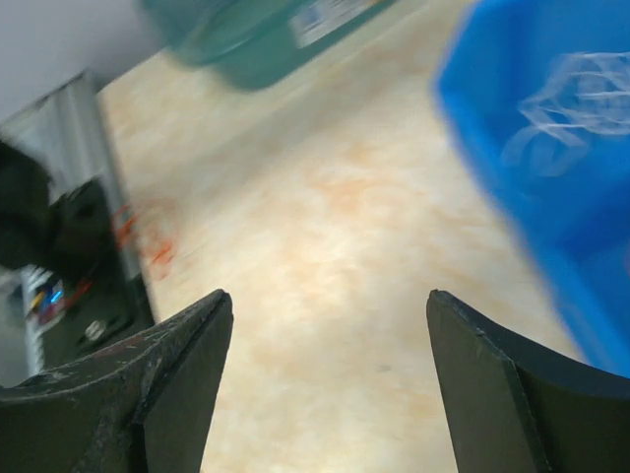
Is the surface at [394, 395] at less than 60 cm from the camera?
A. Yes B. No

A

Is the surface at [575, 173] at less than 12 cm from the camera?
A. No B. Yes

A

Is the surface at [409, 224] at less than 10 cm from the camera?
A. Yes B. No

B

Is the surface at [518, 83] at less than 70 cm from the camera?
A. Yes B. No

A

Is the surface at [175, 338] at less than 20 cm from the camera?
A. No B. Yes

B

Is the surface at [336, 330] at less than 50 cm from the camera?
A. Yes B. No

A

